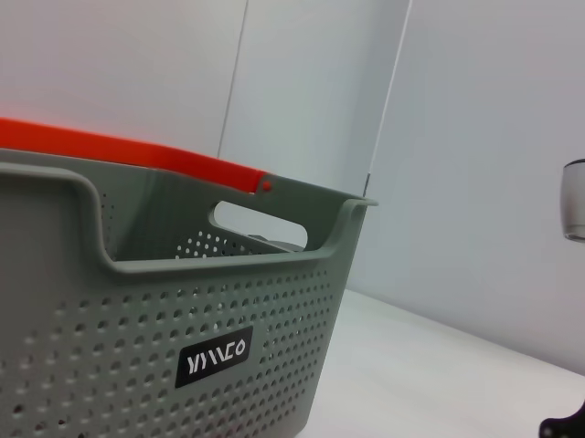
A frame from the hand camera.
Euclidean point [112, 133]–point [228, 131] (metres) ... 0.155
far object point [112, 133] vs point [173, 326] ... point [112, 133]
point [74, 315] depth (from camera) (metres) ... 0.223
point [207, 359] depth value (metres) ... 0.294
